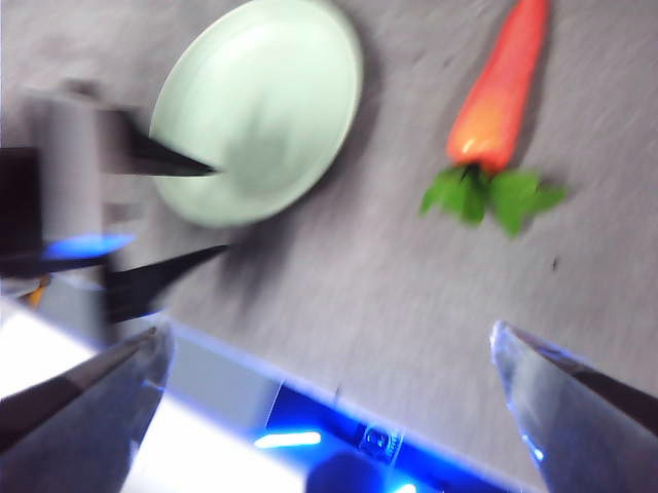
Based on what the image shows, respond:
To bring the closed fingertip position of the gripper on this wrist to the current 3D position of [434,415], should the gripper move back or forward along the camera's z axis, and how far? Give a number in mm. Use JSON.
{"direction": "forward", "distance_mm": 161}

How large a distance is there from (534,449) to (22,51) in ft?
2.43

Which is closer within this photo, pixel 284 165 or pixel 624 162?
pixel 624 162

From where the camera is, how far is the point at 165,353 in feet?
0.39

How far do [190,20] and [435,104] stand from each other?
29.3cm

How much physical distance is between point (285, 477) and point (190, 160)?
23.2cm

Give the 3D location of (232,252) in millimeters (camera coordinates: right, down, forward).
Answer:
(-88, 6, 390)

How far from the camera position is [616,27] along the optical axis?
30.0 centimetres

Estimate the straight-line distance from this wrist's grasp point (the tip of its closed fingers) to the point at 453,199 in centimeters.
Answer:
17.5

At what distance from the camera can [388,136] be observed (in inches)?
13.92

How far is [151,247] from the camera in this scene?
42.9 cm

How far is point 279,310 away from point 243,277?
0.04 m

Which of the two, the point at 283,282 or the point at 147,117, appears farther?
the point at 147,117

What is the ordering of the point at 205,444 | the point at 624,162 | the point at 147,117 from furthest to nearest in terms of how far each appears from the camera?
the point at 147,117 > the point at 205,444 > the point at 624,162

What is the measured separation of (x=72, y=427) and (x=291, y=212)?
0.30 metres

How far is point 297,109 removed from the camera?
15.53 inches

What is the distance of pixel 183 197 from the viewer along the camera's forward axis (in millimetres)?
413

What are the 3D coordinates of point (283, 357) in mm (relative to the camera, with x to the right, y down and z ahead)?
(-40, 85, 347)

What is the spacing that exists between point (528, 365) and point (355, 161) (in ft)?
0.88

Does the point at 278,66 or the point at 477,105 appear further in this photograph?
the point at 278,66

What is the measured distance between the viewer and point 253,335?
363 mm

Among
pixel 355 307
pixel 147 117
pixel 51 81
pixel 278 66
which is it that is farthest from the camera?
pixel 51 81

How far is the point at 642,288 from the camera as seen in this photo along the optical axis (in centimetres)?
26.3

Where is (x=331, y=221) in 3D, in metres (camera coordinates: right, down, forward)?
(-0.004, -0.018, 0.357)

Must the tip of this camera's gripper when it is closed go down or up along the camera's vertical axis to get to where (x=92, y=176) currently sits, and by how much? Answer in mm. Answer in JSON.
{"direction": "up", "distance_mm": 61}

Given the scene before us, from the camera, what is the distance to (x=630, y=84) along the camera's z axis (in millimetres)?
289

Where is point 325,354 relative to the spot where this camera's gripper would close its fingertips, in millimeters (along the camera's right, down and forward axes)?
(-8, 53, 200)
